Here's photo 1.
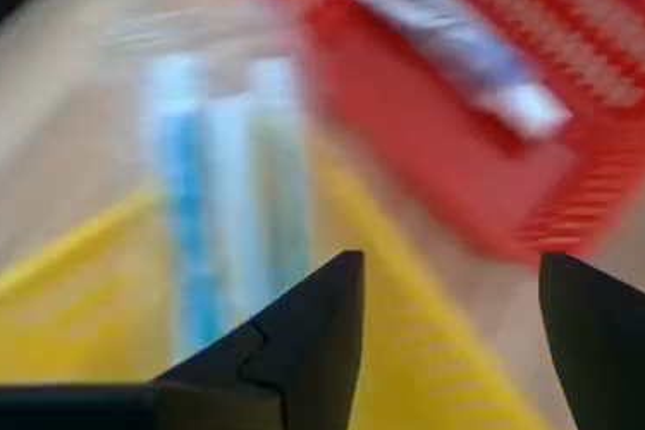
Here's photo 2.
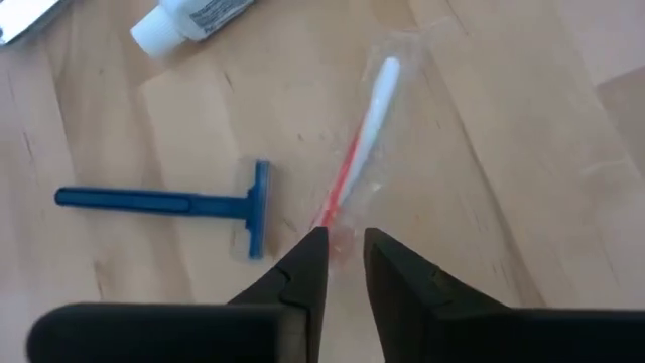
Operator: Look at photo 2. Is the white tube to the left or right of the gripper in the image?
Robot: Left.
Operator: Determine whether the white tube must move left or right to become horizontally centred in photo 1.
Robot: Left.
